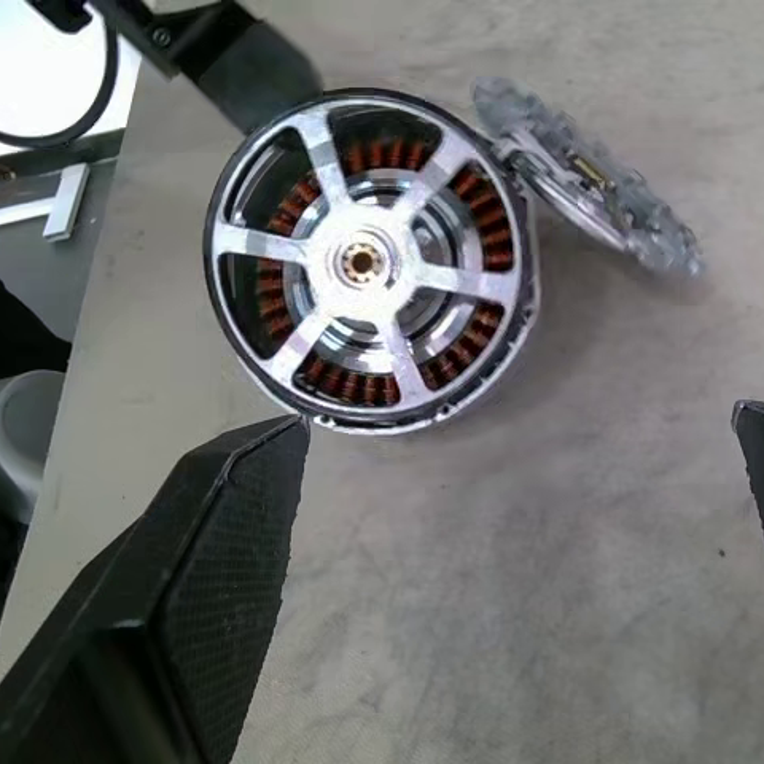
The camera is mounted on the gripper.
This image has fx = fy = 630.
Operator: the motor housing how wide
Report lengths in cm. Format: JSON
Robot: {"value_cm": 8.1}
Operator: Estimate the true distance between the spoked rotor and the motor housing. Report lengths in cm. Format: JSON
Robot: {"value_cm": 3.7}
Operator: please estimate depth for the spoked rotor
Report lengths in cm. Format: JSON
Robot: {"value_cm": 15.6}
